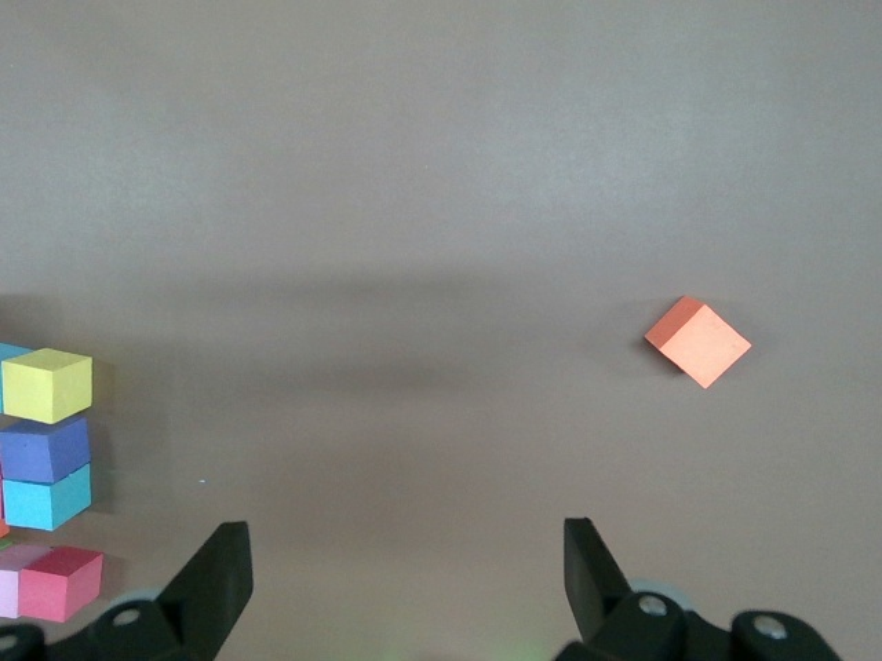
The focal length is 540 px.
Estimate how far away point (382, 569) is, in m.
0.659
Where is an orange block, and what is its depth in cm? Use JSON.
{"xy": [693, 336], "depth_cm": 50.9}
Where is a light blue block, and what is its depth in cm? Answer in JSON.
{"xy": [35, 506], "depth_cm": 61.1}
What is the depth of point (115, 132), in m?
0.577
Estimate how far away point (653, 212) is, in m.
0.537
